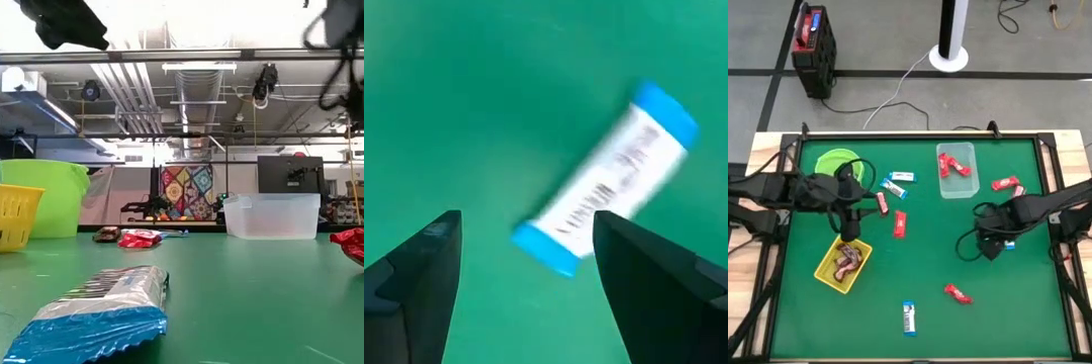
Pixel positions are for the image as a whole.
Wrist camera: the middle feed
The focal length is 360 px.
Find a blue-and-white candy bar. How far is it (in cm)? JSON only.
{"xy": [605, 192], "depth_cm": 17.3}
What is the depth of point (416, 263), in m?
0.069
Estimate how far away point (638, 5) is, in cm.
15.8
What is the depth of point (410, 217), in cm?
17.7
